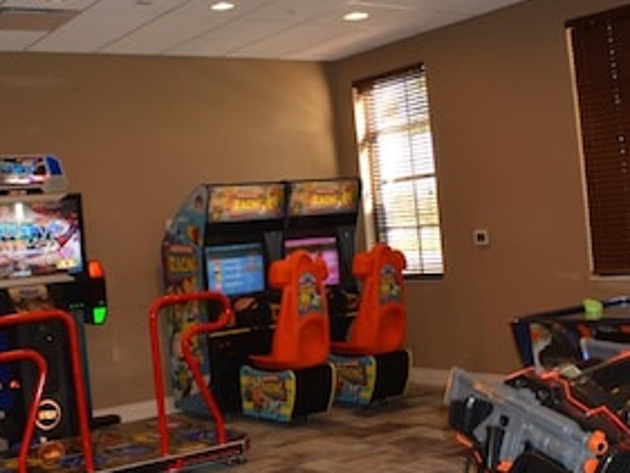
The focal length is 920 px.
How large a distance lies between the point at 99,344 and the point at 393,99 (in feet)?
11.2

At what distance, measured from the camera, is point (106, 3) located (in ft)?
19.6

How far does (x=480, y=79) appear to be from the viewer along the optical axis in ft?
24.8

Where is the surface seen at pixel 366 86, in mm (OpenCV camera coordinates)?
(458, -1383, 8650)

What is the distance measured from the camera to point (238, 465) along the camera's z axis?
5.62 metres

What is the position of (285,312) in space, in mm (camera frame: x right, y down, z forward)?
(-222, 560, 6772)

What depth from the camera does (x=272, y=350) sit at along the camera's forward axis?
283 inches

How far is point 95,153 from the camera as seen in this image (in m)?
7.48

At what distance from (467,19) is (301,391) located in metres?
3.27

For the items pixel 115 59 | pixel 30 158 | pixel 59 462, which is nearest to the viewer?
pixel 59 462

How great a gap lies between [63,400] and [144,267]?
5.49 feet

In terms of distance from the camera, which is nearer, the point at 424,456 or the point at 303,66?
the point at 424,456

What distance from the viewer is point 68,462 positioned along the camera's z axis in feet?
17.3

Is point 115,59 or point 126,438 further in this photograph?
point 115,59

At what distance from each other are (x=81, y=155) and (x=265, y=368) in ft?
7.64

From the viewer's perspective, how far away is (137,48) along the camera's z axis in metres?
7.43

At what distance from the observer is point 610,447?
2.38m

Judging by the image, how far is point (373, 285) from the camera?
7.20 m

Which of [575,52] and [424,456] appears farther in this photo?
[575,52]

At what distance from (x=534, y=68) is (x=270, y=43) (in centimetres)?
214

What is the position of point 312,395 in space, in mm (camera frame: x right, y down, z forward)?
(-25, 1157, 6719)

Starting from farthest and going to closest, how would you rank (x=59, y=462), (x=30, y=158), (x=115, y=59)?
(x=115, y=59) → (x=30, y=158) → (x=59, y=462)

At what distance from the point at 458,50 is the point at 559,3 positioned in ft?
3.05
